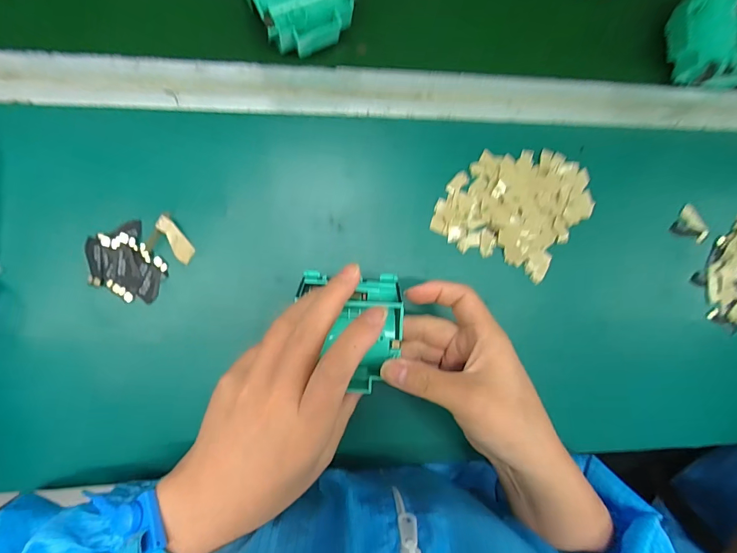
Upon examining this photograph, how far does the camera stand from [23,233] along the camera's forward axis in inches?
11.73

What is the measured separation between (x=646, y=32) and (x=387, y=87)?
0.811 feet

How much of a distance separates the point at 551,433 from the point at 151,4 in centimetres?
66.0

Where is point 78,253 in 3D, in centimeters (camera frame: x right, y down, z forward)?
(-22.4, -1.8, 29.9)

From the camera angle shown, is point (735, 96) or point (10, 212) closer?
point (10, 212)

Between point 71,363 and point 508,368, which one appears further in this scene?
point 71,363

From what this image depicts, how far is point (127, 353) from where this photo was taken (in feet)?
1.004

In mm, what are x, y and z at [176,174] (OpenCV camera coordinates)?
(-152, -80, 311)

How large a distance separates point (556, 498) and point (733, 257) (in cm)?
28.9

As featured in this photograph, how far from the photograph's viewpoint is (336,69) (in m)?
0.337

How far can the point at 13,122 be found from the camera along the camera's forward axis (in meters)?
0.296

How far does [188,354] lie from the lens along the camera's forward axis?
0.314 metres

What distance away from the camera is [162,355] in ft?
1.017

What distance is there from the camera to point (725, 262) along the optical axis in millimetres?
375

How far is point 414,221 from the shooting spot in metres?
0.340

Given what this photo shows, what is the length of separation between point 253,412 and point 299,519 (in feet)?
0.270

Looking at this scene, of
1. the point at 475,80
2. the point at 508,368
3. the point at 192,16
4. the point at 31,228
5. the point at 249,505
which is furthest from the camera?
the point at 192,16

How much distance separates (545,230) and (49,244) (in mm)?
406

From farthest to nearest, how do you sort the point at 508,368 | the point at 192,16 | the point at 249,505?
the point at 192,16, the point at 508,368, the point at 249,505

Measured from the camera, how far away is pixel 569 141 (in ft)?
1.178

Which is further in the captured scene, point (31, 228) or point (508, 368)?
point (31, 228)

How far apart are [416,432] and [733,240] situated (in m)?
0.343

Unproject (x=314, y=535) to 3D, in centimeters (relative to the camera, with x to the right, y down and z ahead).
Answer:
(-3.2, 15.3, 22.7)
